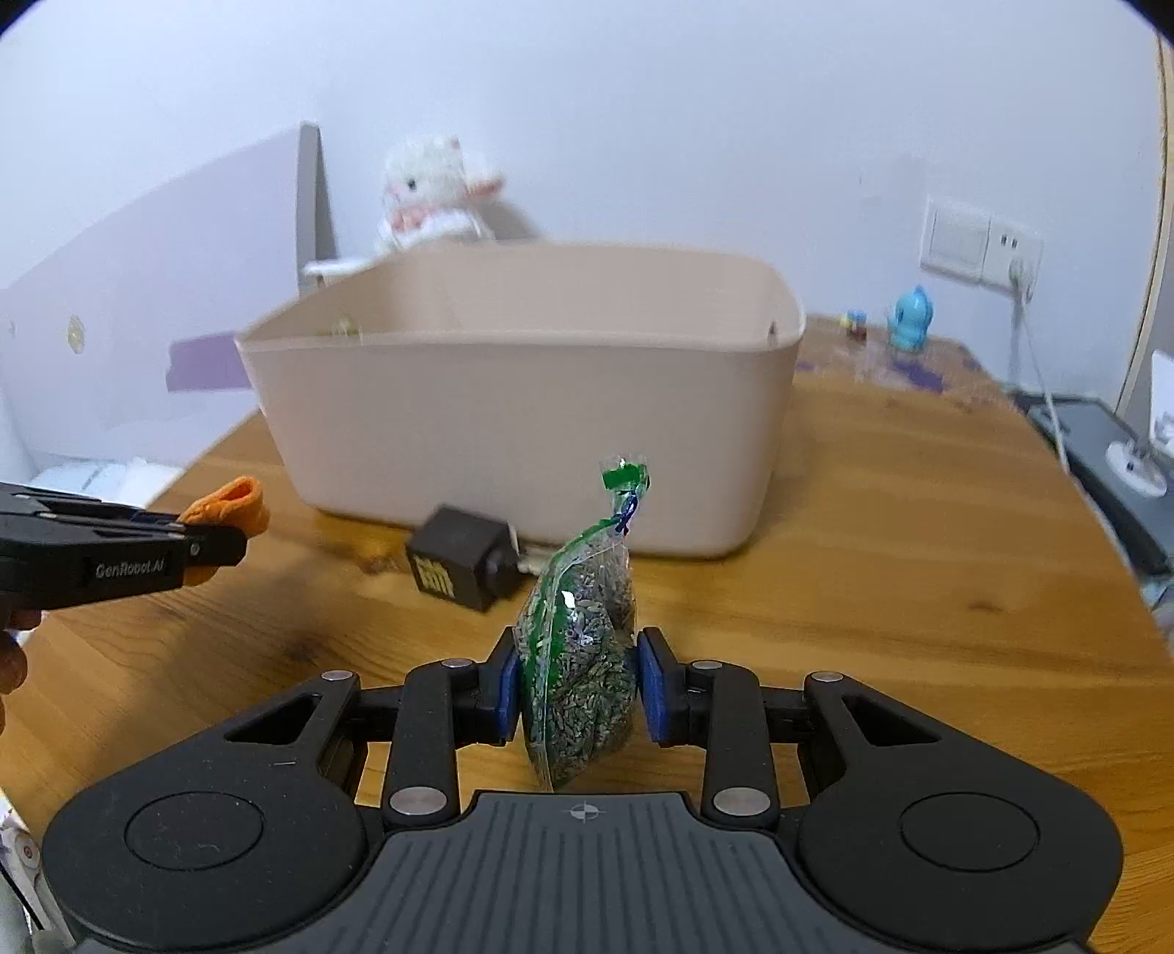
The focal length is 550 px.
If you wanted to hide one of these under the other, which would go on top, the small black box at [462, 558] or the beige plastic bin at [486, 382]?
The beige plastic bin
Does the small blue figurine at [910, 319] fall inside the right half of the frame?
Yes
